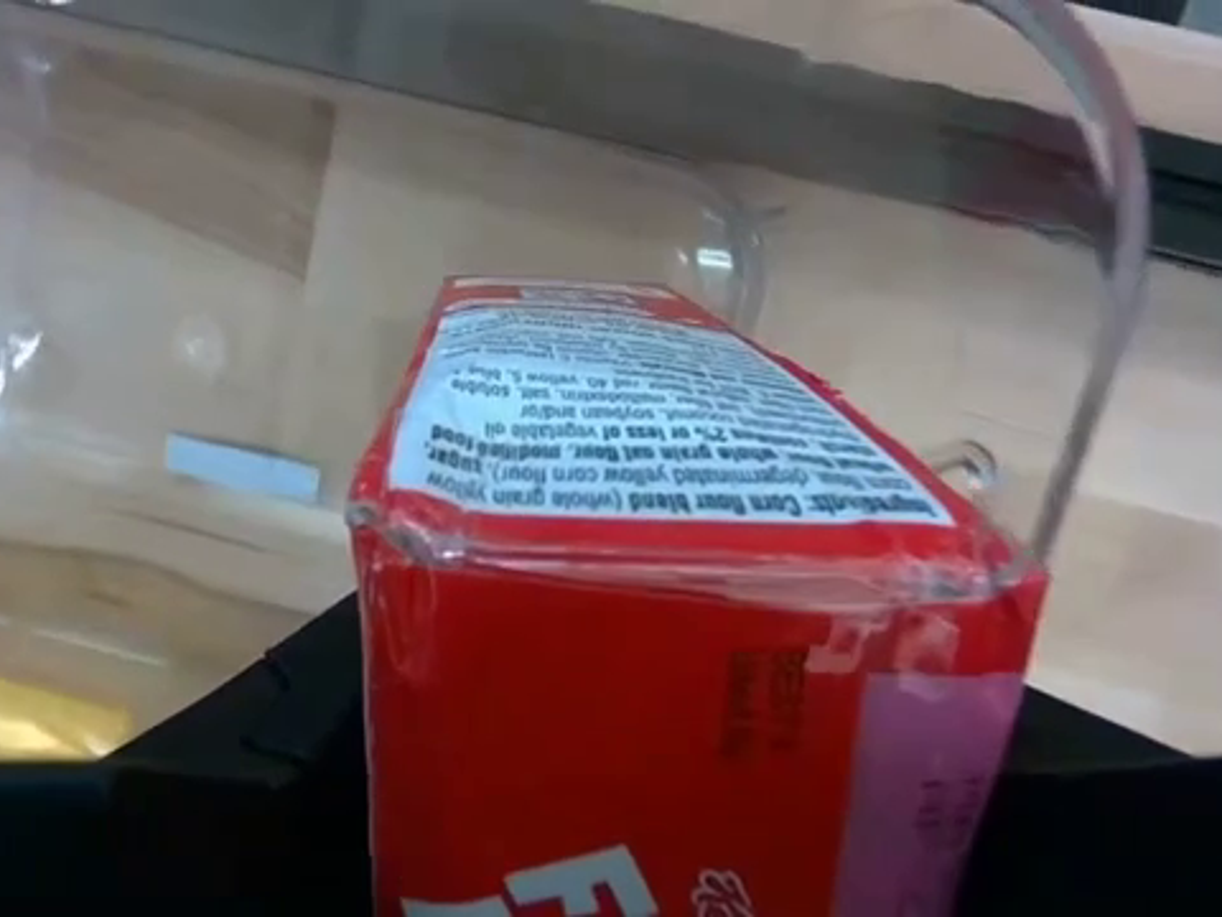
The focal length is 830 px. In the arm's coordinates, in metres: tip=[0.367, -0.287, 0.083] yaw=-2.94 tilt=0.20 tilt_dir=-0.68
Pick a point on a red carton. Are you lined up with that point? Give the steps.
Red carton: pixel (678, 666)
Going straight down, the gripper lands at: (597, 600)
Offset right in the image ≈ 0.007 m
Offset up in the image ≈ 0.017 m (measured in the arm's xy plane; from this camera angle, the point appears below the landing spot)
Image right, in the arm's axes = (cos(yaw), sin(yaw)) = (cos(-2.94), sin(-2.94)) = (-0.980, -0.200)
Image up, in the arm's axes = (-sin(yaw), cos(yaw)) = (0.200, -0.980)
Move = offset right * image right + offset up * image up = 0.007 * (-0.980, -0.200) + 0.017 * (0.200, -0.980) = (-0.003, -0.018) m
Goal = tip + move = (0.367, -0.287) + (-0.003, -0.018) = (0.364, -0.305) m
Distance to move = sqrt((-0.003)^2 + (-0.018)^2) = 0.018 m
Lined up (within 0.02 m)? 0.018 < 0.02, so yes
